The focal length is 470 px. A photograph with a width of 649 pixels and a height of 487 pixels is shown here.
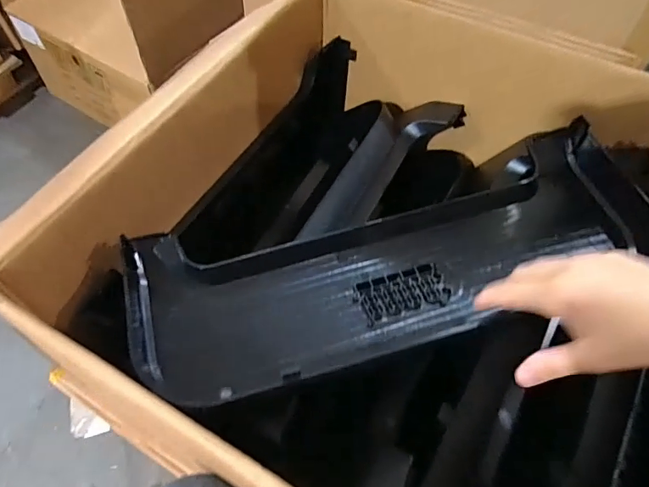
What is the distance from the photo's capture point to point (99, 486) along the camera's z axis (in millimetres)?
770

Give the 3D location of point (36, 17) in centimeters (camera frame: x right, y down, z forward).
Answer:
(-64.5, -50.5, 102.4)

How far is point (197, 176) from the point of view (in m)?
0.582

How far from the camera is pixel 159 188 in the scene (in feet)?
1.722

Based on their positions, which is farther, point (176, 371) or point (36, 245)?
point (176, 371)

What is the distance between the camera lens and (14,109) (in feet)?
3.912

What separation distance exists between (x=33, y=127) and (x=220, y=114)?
3.193ft

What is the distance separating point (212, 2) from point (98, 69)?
289mm

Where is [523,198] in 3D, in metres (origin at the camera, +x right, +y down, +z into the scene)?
(0.215, -0.049, 0.526)

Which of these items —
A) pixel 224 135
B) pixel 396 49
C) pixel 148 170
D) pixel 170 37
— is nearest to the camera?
pixel 148 170

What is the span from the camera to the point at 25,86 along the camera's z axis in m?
1.187

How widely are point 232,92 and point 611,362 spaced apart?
1.447 ft

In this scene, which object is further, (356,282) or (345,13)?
(345,13)

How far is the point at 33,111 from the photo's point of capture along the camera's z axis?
1.229 meters

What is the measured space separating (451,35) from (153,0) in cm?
54.5

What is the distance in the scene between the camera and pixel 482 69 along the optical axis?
1.963 ft

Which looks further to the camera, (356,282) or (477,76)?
(477,76)

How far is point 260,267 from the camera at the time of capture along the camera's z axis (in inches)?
21.42

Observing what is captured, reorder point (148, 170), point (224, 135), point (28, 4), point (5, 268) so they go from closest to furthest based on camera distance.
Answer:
1. point (5, 268)
2. point (148, 170)
3. point (224, 135)
4. point (28, 4)

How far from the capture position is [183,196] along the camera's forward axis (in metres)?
0.578

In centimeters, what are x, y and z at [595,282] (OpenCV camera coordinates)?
(18.4, 2.6, 33.5)

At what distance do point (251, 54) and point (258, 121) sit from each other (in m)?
0.100

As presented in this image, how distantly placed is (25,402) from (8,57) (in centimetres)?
82.7
